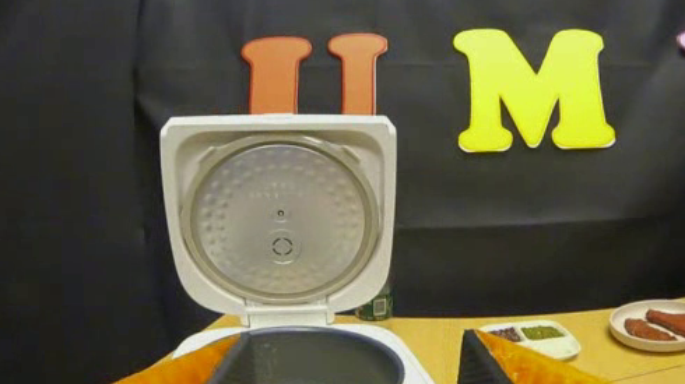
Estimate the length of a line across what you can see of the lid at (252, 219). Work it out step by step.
Physical size ≈ 21.8 cm
Opposite edges: (168, 219), (392, 219)
Size in the image = 392 − 168 = 224 px
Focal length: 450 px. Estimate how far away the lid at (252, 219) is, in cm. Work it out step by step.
Depth = focal length × physical size ÷ size in the image = 450 × 21.8 ÷ 224 = 43.8 cm
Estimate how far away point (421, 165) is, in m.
0.86
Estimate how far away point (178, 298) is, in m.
0.87
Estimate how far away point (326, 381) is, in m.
0.39
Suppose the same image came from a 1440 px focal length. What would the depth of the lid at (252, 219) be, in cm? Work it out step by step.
Depth = focal length × physical size ÷ size in the image = 1440 × 21.8 ÷ 224 = 140.1 cm
